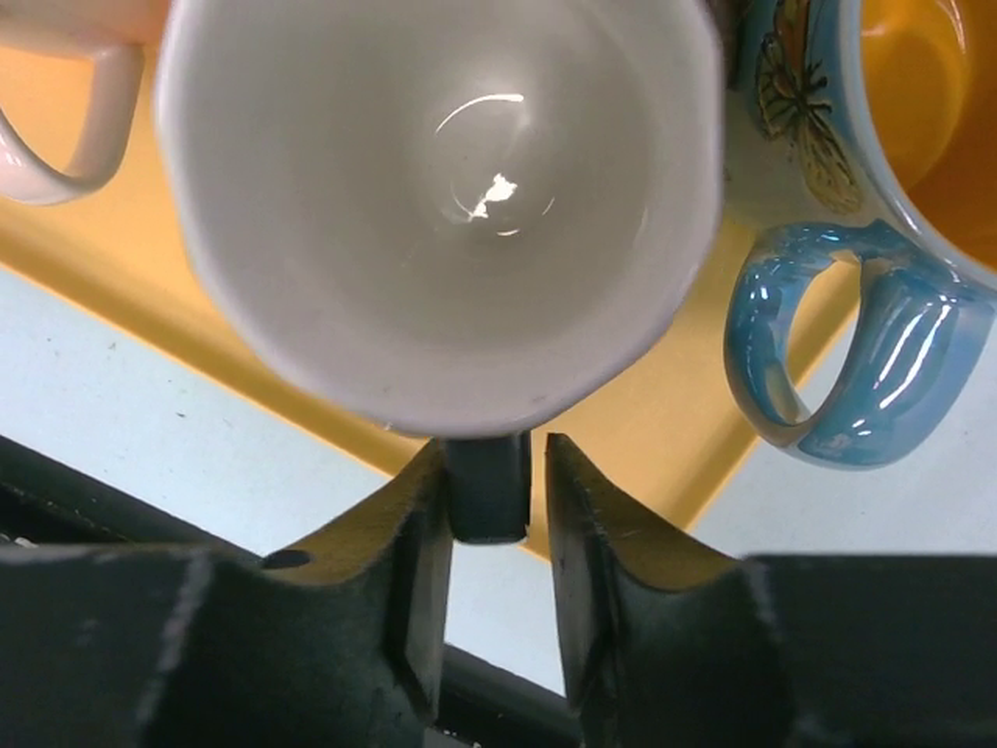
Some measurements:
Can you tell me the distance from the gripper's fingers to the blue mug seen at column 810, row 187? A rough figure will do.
9 cm
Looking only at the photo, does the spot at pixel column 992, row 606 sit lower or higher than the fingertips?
lower
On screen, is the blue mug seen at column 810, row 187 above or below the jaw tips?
above
